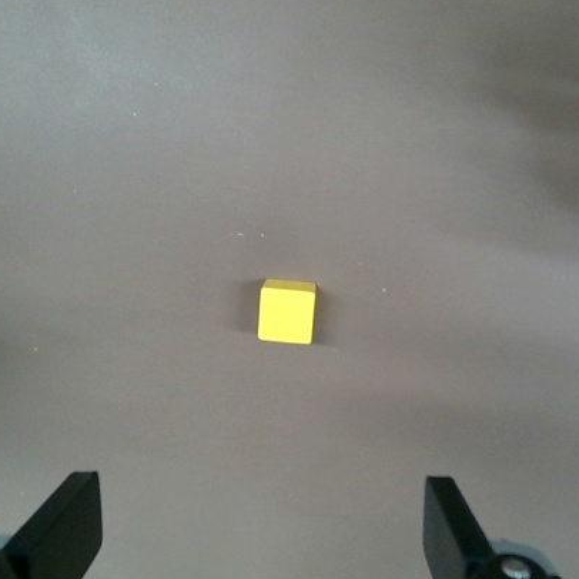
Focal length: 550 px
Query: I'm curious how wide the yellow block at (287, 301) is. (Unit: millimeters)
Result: 48 mm.
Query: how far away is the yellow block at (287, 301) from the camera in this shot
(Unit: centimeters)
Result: 50.3 cm.
